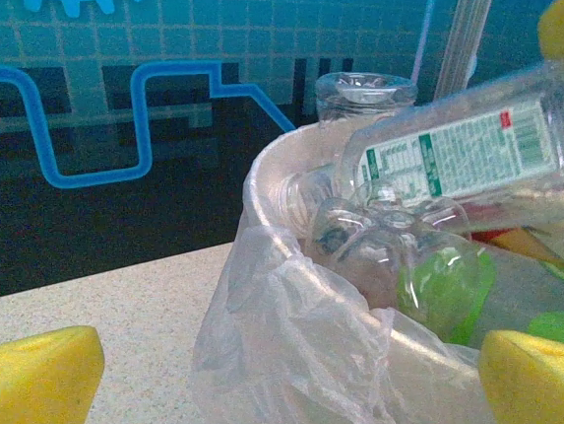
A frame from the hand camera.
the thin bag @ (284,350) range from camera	115 millimeters
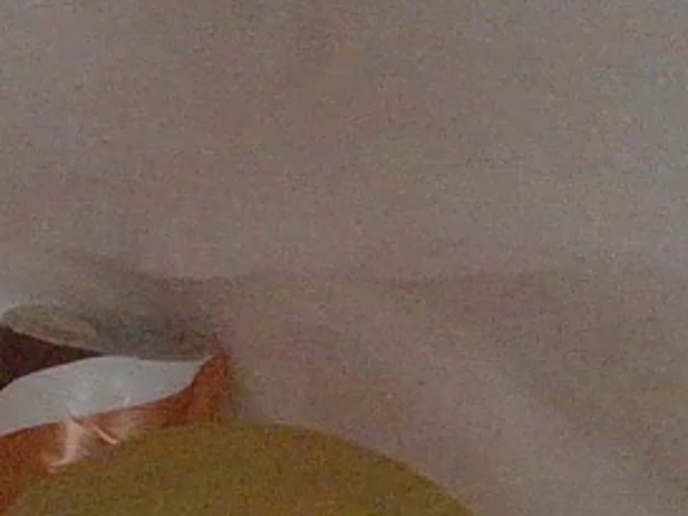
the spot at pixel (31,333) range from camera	214 millimeters
